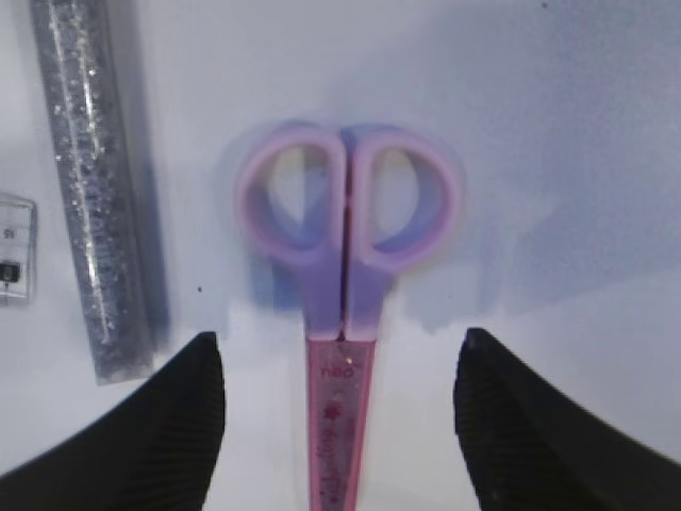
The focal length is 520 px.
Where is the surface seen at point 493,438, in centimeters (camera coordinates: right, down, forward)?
(2.8, 3.7, 9.7)

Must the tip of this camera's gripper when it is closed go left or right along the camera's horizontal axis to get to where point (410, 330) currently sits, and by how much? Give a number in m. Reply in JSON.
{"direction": "right", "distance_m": 0.020}

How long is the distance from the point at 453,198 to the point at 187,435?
0.258 feet

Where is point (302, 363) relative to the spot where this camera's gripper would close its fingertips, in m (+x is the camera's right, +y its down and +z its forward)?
(-0.010, 0.010, 0.025)

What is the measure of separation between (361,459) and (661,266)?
3.91 inches

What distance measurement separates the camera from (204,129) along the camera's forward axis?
0.401ft

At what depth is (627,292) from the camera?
140 mm

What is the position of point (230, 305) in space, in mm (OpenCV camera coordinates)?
(-30, 19, 139)

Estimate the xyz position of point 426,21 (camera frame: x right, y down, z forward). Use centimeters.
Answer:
(1.8, -4.7, 11.4)

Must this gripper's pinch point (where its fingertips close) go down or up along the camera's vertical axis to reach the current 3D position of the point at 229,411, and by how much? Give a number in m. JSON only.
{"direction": "down", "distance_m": 0.025}

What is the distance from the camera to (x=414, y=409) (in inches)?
6.00

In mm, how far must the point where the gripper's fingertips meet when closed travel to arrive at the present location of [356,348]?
17

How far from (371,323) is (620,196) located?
6.9 cm

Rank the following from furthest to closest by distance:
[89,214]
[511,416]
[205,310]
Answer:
[205,310] → [89,214] → [511,416]

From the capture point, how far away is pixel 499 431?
0.094 m

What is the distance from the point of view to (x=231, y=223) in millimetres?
131

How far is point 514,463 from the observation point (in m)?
0.087

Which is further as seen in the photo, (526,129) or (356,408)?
(356,408)

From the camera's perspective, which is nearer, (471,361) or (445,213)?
(471,361)

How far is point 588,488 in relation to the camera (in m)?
0.063

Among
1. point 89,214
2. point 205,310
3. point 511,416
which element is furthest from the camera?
point 205,310

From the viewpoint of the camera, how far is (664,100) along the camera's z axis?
0.398 feet

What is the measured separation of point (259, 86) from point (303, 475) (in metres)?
0.115

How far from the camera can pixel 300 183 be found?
0.415 ft

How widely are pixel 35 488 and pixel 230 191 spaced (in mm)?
77

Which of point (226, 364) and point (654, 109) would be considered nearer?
point (654, 109)

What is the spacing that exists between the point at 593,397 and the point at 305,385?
0.083 m
